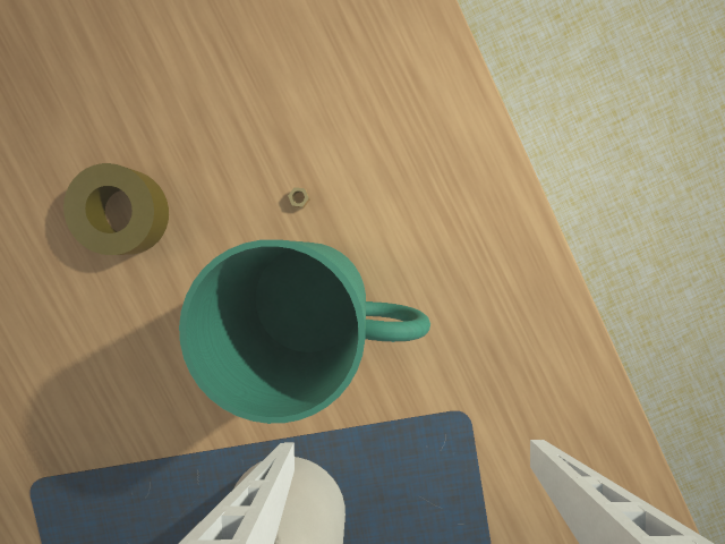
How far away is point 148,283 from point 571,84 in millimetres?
982

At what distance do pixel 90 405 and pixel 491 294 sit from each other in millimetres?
310

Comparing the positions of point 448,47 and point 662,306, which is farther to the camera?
point 662,306

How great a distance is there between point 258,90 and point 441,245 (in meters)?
0.17

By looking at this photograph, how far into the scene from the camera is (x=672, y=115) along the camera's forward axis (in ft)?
2.84

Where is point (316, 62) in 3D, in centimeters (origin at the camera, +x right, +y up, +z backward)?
(-3.2, 14.7, -26.0)

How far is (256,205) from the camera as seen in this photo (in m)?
0.27

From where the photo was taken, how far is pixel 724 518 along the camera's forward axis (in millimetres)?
931

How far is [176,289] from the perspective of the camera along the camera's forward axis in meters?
0.27

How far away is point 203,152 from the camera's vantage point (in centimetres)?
26.5

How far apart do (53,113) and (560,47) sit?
0.99 m

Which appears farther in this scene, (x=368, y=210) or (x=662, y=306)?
(x=662, y=306)

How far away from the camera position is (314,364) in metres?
0.24

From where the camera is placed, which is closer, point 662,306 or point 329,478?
point 329,478

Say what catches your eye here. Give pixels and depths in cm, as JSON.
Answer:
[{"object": "nut", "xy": [292, 197], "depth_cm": 26.2}, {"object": "mug", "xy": [283, 329], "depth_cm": 26.9}]

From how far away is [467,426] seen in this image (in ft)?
0.90

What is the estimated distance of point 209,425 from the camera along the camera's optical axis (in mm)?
279

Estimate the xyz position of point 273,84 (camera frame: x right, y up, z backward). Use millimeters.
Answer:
(-63, 132, -262)
